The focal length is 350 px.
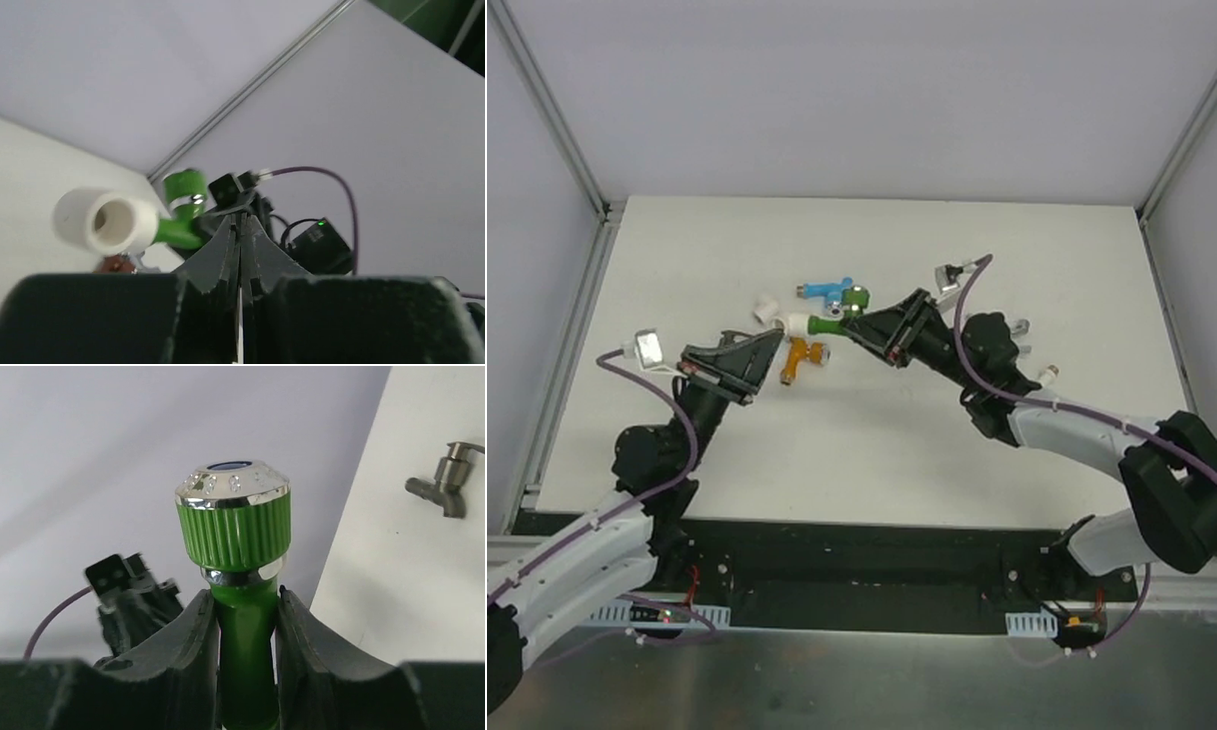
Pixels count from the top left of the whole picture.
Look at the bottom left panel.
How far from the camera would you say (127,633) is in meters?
0.232

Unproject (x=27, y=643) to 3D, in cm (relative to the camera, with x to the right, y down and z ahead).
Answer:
(-45.7, 20.4, 74.1)

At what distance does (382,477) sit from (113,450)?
478 millimetres

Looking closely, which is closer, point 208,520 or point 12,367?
point 208,520

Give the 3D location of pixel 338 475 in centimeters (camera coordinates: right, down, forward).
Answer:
(20.0, -14.9, 72.2)

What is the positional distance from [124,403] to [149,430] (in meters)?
0.060

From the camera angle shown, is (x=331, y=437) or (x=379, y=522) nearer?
(x=379, y=522)

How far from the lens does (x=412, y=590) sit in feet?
1.359

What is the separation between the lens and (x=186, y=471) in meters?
0.682

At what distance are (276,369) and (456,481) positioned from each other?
0.423 meters

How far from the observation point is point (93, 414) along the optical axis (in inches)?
24.90

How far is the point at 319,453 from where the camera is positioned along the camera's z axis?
0.704 meters

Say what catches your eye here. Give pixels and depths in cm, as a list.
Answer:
- green faucet (233,514): 10.4 cm

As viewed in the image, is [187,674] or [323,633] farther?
[323,633]

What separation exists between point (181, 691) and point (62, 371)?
70.4 cm

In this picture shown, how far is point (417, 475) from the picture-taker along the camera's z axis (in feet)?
1.488

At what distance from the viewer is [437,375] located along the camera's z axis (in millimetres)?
459

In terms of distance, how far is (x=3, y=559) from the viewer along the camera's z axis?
2.244ft
